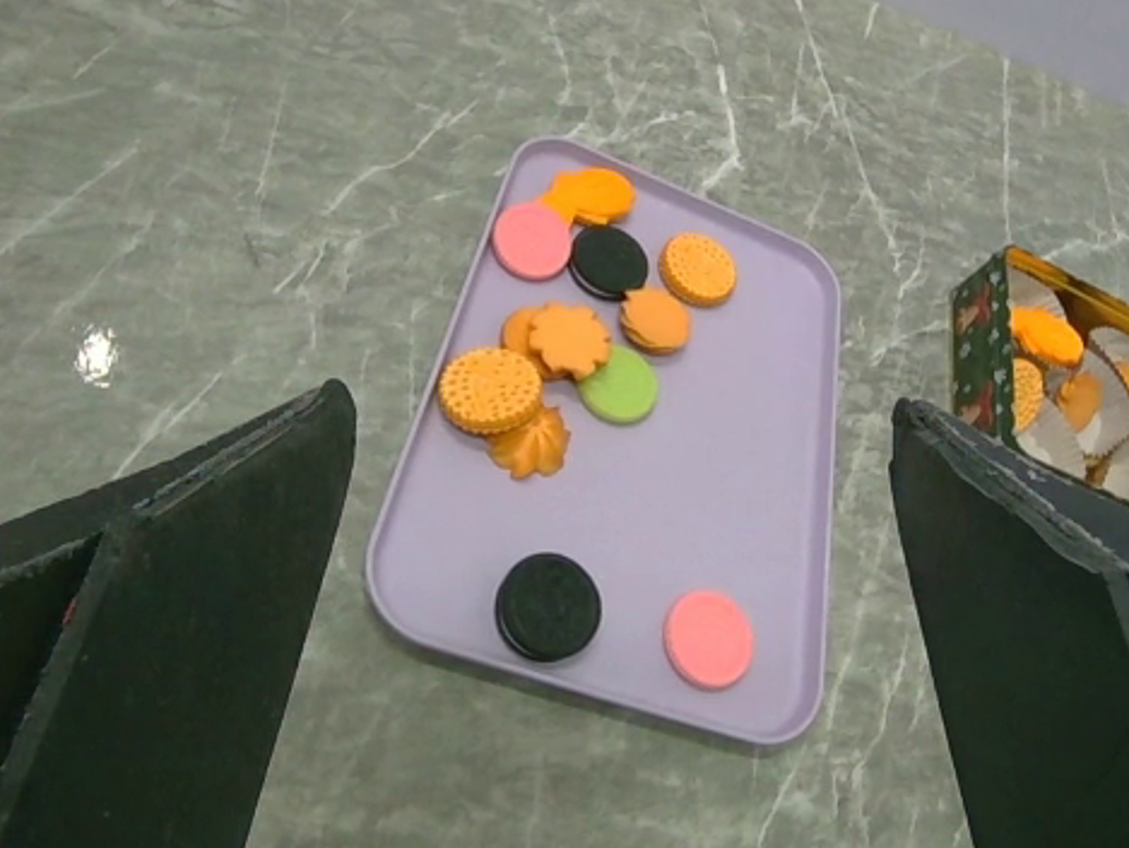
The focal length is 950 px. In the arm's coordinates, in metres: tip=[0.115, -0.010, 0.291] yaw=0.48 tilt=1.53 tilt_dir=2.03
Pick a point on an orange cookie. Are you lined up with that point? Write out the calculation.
Orange cookie: pixel (492, 386)
Going straight down, the gripper lands at: (328, 754)
Gap right in the image ≈ 0.038 m
Gap up in the image ≈ 0.160 m
Image right, in the arm's axes = (cos(yaw), sin(yaw)) = (cos(0.48), sin(0.48)) = (0.887, 0.462)
Image up, in the arm's axes = (-sin(yaw), cos(yaw)) = (-0.462, 0.887)
Move = gap right × image right + gap up × image up = 0.038 × (0.887, 0.462) + 0.160 × (-0.462, 0.887) = (-0.040, 0.159) m
New position = tip + move = (0.115, -0.010) + (-0.040, 0.159) = (0.075, 0.149) m
Distance to move = √((-0.040)² + 0.159²) = 0.164 m
Lined up (within 0.02 m)? 0.164 ≥ 0.02, so no
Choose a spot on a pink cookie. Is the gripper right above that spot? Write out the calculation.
Pink cookie: pixel (528, 237)
Going straight down, the gripper lands at: (328, 754)
Gap right in the image ≈ 0.048 m
Gap up in the image ≈ 0.264 m
Image right, in the arm's axes = (cos(yaw), sin(yaw)) = (cos(0.48), sin(0.48)) = (0.887, 0.462)
Image up, in the arm's axes = (-sin(yaw), cos(yaw)) = (-0.462, 0.887)
Move = gap right × image right + gap up × image up = 0.048 × (0.887, 0.462) + 0.264 × (-0.462, 0.887) = (-0.079, 0.256) m
New position = tip + move = (0.115, -0.010) + (-0.079, 0.256) = (0.036, 0.246) m
Distance to move = √((-0.079)² + 0.256²) = 0.268 m
Lined up (within 0.02 m)? 0.268 ≥ 0.02, so no
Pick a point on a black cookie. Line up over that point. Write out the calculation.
Black cookie: pixel (550, 598)
Going straight down, the gripper lands at: (328, 754)
Gap right in the image ≈ 0.077 m
Gap up in the image ≈ 0.068 m
Image right, in the arm's axes = (cos(yaw), sin(yaw)) = (cos(0.48), sin(0.48)) = (0.887, 0.462)
Image up, in the arm's axes = (-sin(yaw), cos(yaw)) = (-0.462, 0.887)
Move = gap right × image right + gap up × image up = 0.077 × (0.887, 0.462) + 0.068 × (-0.462, 0.887) = (0.037, 0.096) m
New position = tip + move = (0.115, -0.010) + (0.037, 0.096) = (0.152, 0.086) m
Distance to move = √(0.037² + 0.096²) = 0.103 m
Lined up before the move (within 0.02 m)? 0.103 ≥ 0.02, so no
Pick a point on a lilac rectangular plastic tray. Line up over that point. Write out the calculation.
Lilac rectangular plastic tray: pixel (704, 495)
Going straight down, the gripper lands at: (328, 754)
Gap right in the image ≈ 0.159 m
Gap up in the image ≈ 0.138 m
Image right, in the arm's axes = (cos(yaw), sin(yaw)) = (cos(0.48), sin(0.48)) = (0.887, 0.462)
Image up, in the arm's axes = (-sin(yaw), cos(yaw)) = (-0.462, 0.887)
Move = gap right × image right + gap up × image up = 0.159 × (0.887, 0.462) + 0.138 × (-0.462, 0.887) = (0.077, 0.196) m
New position = tip + move = (0.115, -0.010) + (0.077, 0.196) = (0.192, 0.186) m
Distance to move = √(0.077² + 0.196²) = 0.211 m
Lined up before the move (within 0.02 m)? 0.211 ≥ 0.02, so no
